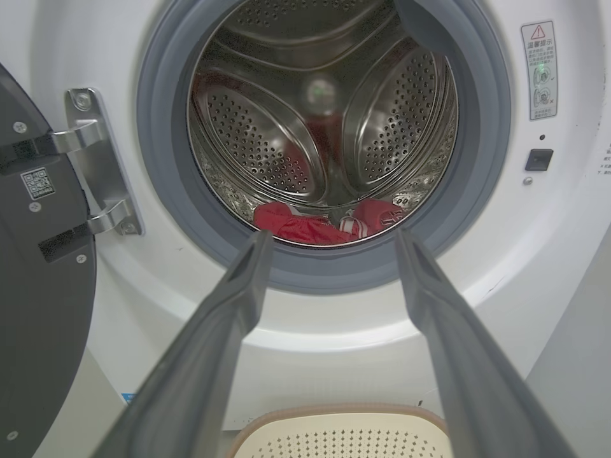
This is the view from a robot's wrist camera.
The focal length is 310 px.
The depth at the point at 305,254 is 427 mm.
The distance of the point at 44,65 from the point at 290,277 is about 291 mm.
The depth of the point at 95,406 exceeds that of the point at 290,277 by 214 mm.
Taking depth into account, the point at 39,266 and the point at 49,63 are 161 mm apart.
